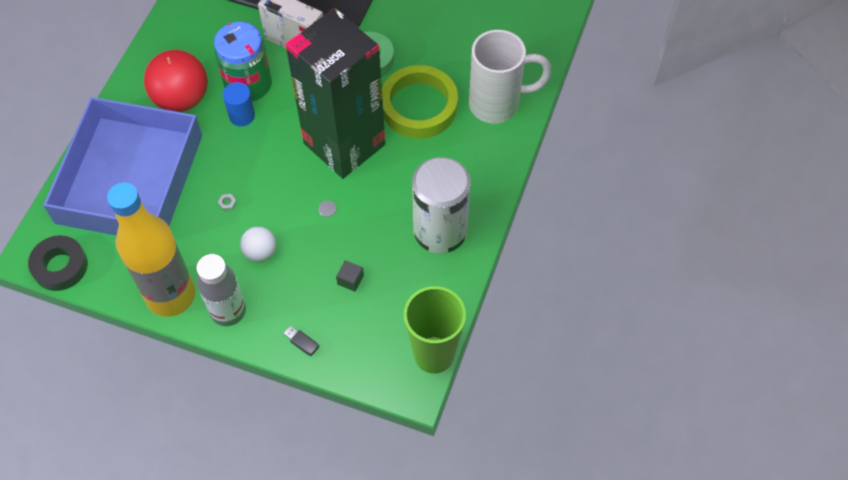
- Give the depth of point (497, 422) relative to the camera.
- Around 6.8 ft.
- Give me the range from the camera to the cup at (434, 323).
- I'd say 4.0 ft.
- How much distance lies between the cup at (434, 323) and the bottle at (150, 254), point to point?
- Estimated: 1.1 ft.
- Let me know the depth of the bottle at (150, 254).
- Depth: 3.8 ft.
